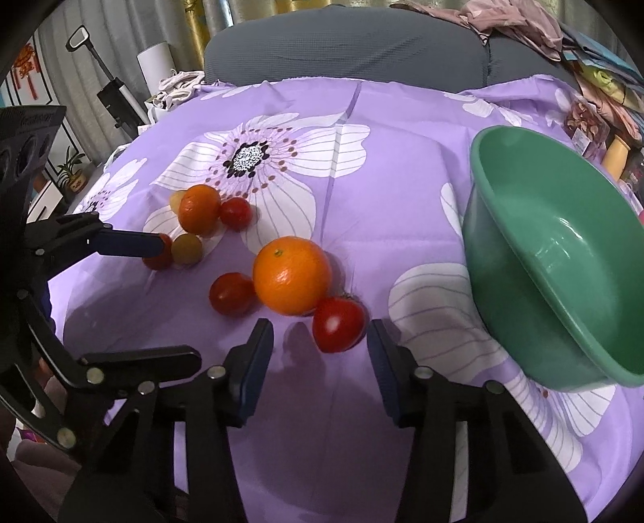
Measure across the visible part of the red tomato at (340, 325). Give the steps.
True size ≈ 3.0 cm
Edges: (340, 296), (340, 352)
Size in the image = 352 − 296 = 56 px
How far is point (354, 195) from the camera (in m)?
0.18
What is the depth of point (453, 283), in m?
0.11
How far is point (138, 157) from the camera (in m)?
0.33
